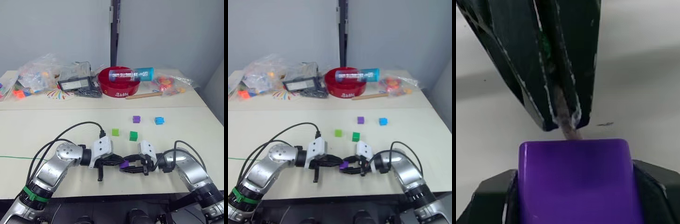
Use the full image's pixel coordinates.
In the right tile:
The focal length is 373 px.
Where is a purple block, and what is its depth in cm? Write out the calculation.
Location: (581, 193)
Edges: (520, 214), (640, 210)
Span in pixels = sqrt((640 - 520)**2 + (214 - 210)**2) = 120 px
Physical span ~ 2.6 cm
Depth = focal length * physical span / span in pixels = 373 * 2.6 / 120 = 8.1 cm
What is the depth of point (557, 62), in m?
0.074
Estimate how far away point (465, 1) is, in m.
0.075
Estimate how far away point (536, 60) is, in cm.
6.8
